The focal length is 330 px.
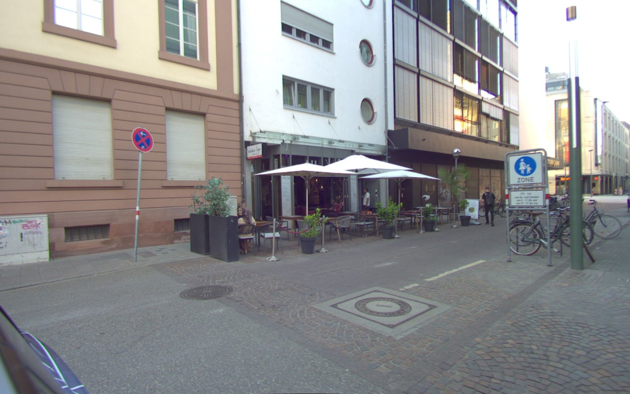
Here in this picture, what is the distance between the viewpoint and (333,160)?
48.7ft

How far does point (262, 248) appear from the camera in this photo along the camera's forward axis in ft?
30.3

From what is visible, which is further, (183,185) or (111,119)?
(183,185)

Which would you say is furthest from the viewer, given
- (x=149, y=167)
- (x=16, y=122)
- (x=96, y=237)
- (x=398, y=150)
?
(x=398, y=150)

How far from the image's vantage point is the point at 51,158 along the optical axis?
26.6ft

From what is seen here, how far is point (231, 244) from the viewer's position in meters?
7.38

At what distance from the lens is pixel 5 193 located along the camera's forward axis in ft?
24.9

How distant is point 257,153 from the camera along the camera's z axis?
36.4 feet

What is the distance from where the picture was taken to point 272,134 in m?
12.6

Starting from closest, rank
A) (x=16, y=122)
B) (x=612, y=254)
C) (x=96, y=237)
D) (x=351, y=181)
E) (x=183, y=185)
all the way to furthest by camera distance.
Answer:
(x=612, y=254) → (x=16, y=122) → (x=96, y=237) → (x=183, y=185) → (x=351, y=181)

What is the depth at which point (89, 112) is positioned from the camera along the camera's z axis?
348 inches

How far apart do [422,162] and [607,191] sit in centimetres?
7099

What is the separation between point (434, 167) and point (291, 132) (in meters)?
11.2

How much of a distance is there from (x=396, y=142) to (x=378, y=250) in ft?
31.0

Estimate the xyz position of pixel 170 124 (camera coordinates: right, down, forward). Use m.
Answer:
(-4.38, -2.16, 10.26)

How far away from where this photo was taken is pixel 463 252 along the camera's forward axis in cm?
805

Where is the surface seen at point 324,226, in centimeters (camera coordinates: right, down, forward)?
(38, 78, 854)

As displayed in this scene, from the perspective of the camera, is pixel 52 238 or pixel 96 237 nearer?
pixel 52 238

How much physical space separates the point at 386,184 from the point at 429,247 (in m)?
8.66

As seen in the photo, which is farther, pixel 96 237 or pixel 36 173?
pixel 96 237

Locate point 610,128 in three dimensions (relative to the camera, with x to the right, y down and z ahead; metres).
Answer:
(63.94, -13.86, 69.63)

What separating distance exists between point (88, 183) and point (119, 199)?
0.83 metres

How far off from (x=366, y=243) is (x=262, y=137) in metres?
5.48
